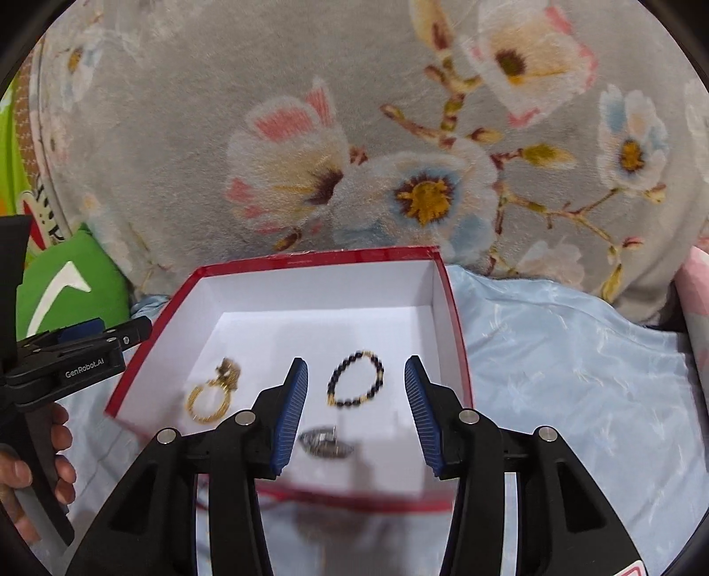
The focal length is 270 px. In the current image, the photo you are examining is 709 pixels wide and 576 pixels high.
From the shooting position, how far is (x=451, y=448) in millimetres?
66

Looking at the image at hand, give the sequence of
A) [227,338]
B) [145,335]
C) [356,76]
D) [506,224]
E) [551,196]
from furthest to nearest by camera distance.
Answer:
[227,338], [506,224], [551,196], [356,76], [145,335]

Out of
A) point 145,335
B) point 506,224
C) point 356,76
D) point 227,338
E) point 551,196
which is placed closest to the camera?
point 145,335

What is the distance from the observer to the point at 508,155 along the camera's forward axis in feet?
0.81

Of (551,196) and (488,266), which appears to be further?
(488,266)

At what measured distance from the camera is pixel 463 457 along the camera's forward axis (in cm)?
6.3

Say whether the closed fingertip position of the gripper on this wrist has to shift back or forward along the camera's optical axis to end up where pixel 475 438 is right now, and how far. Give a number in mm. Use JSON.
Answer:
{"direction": "back", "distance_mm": 64}

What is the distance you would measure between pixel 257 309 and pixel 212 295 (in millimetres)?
75

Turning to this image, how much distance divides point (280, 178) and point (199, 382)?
0.28 meters

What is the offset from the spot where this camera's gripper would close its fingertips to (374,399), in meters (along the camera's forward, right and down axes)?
(0.136, 0.017, 0.066)

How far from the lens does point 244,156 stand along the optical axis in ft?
0.93

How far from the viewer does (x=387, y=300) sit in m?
0.35

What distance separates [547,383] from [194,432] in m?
0.40

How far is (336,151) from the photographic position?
10.87 inches

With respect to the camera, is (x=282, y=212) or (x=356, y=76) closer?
(x=356, y=76)

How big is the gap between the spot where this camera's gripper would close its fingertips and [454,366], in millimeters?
112

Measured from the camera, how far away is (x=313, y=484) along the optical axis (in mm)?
203

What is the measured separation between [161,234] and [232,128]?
0.23 metres

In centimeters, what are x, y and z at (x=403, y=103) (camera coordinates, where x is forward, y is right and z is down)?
(22.7, 4.8, -19.9)

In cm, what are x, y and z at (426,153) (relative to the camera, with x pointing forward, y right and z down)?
(26.3, 7.6, -15.7)

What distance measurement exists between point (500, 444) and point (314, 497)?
0.662 feet

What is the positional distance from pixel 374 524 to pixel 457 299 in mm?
272

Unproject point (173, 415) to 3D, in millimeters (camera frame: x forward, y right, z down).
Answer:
(262, -227, 147)

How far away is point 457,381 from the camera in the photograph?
0.643 ft

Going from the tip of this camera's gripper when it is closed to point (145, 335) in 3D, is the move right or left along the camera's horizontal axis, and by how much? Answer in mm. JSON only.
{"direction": "left", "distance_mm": 162}

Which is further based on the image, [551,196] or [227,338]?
[227,338]

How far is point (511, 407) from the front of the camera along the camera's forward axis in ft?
0.79
